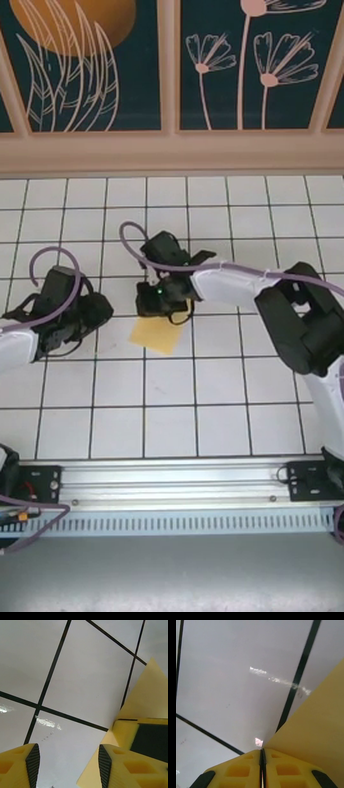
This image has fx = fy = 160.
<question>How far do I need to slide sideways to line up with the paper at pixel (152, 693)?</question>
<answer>Roughly 4.7 inches to the right.</answer>
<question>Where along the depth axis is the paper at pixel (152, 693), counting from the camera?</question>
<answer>8.6 inches from the camera.</answer>
